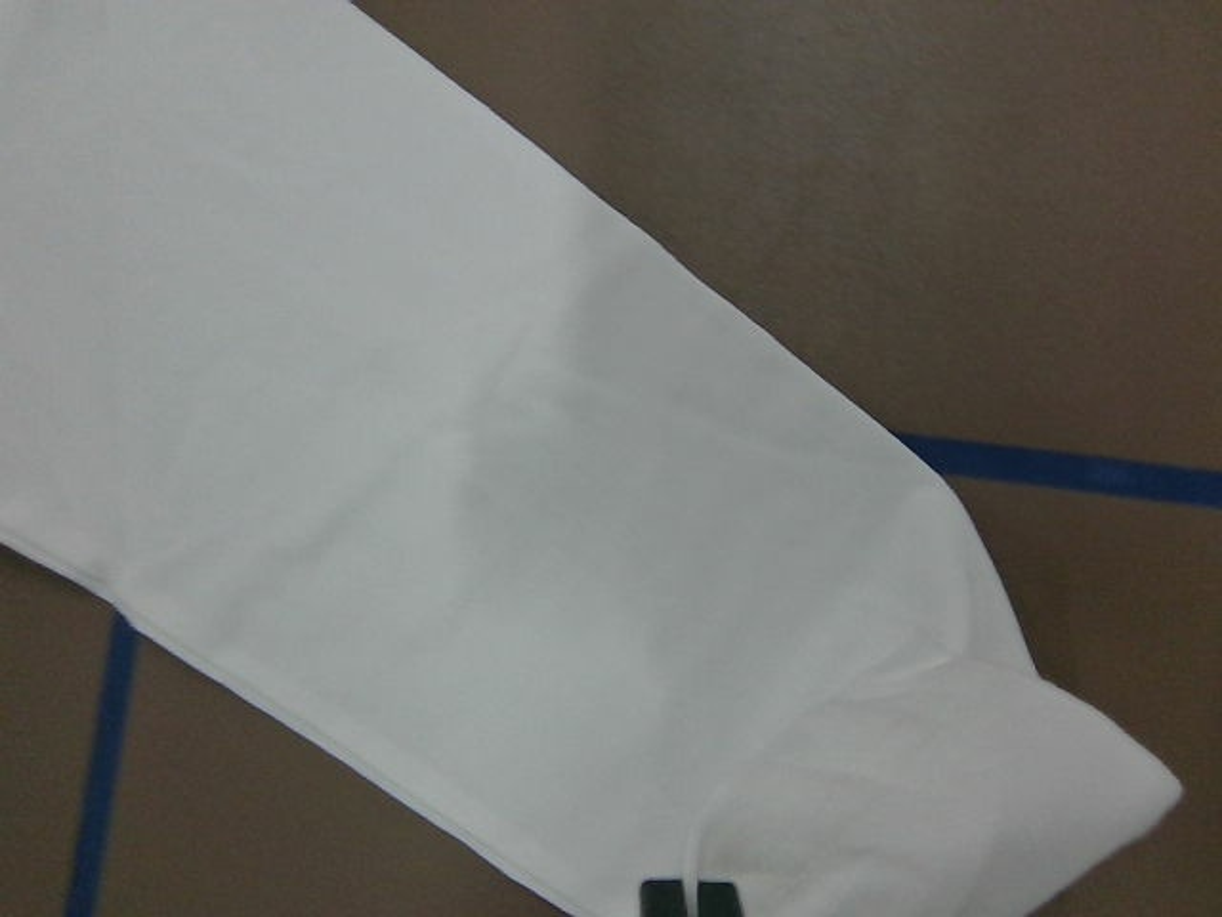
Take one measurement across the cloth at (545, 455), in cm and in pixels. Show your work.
Physical span ≈ 17.6 cm
Edge pixels: (327, 747), (684, 270)
Span in pixels = √((684 − 327)² + (747 − 270)²) = 596 px
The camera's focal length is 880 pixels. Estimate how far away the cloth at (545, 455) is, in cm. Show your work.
Depth = focal length × physical span ÷ span in pixels = 880 × 17.6 ÷ 596 = 26.0 cm
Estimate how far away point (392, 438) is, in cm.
26.9
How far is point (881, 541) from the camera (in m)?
0.248
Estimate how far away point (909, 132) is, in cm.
26.1
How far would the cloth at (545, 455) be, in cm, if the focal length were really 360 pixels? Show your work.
Depth = focal length × physical span ÷ span in pixels = 360 × 17.6 ÷ 596 = 10.6 cm
